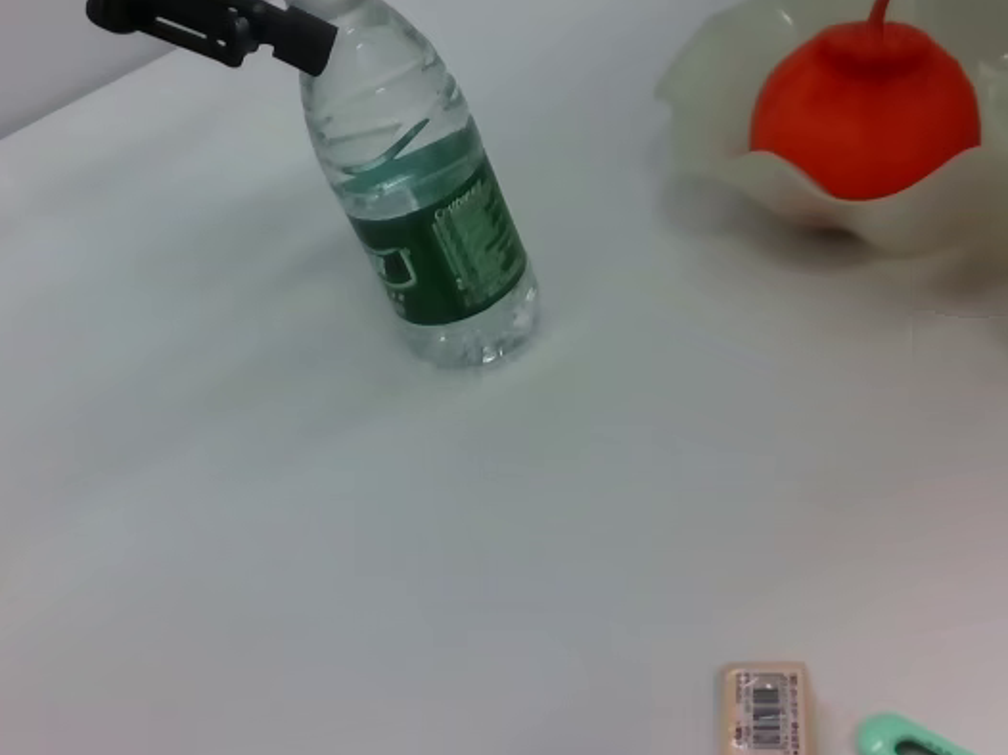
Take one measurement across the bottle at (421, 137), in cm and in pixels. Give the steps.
Actual span ≈ 5.9 cm
Endpoints: (329, 178), (471, 115)
Apparent span = √((471 − 329)² + (178 − 115)²) = 155 px
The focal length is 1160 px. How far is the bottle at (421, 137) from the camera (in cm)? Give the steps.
Depth = focal length × actual span / apparent span = 1160 × 5.9 / 155 = 44.2 cm
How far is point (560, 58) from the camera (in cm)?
69.0
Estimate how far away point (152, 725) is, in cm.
37.7
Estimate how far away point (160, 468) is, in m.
0.489
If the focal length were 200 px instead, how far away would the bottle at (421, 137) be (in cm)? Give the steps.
Depth = focal length × actual span / apparent span = 200 × 5.9 / 155 = 7.6 cm
